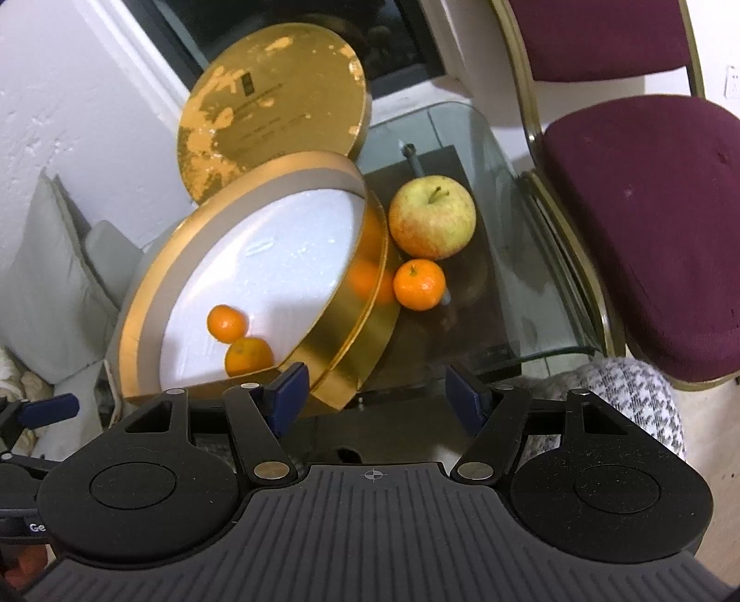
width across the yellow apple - 3 inches
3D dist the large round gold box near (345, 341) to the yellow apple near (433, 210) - 5 inches
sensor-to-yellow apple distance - 11 inches
